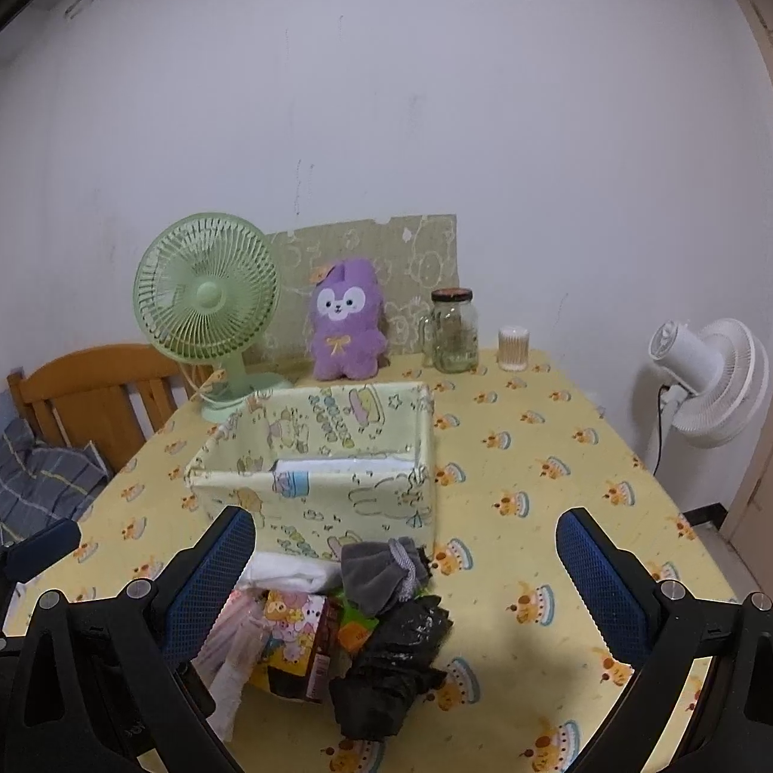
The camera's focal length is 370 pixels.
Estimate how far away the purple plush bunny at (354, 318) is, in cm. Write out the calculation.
Physical size ≈ 13.1 cm
Endpoints: (310, 320), (381, 318)
Apparent size = √((381 - 310)² + (320 - 318)²) = 71 px
Depth = focal length × physical size / apparent size = 370 × 13.1 / 71 = 68.3 cm
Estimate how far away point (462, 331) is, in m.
0.616
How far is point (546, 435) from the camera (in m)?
0.441
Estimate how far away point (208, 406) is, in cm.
56.9
